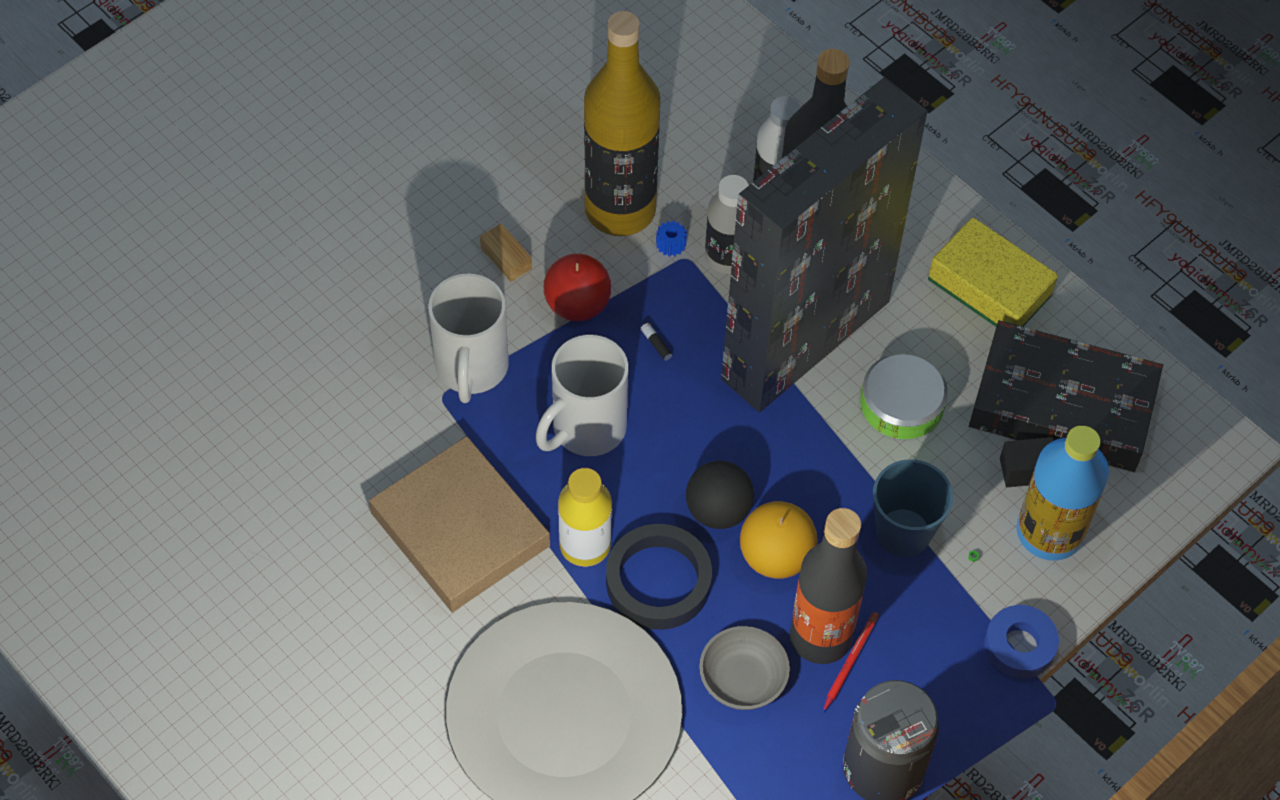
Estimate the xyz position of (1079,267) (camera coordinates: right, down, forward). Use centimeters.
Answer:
(59.9, -18.1, 317.6)

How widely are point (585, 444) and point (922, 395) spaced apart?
33.9cm

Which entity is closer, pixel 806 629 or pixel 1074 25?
pixel 806 629

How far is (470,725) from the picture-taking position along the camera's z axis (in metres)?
2.157

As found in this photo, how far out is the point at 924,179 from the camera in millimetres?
2498

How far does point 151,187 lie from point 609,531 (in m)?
0.652

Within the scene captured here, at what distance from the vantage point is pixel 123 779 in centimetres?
213.8

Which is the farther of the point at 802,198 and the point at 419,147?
the point at 419,147

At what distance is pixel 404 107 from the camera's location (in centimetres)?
253.5

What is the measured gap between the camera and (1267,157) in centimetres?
327.6

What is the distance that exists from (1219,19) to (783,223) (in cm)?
156.5

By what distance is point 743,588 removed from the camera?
224.7 centimetres

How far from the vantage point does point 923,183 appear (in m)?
2.495

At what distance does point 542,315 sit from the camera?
2.402m

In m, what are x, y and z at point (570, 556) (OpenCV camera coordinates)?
(-0.067, 0.151, 2.247)

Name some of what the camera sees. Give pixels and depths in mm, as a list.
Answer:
- can [903, 396]: 2319 mm
- sponge [992, 275]: 2389 mm

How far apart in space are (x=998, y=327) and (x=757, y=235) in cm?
36.4

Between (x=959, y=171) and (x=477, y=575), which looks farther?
(x=959, y=171)
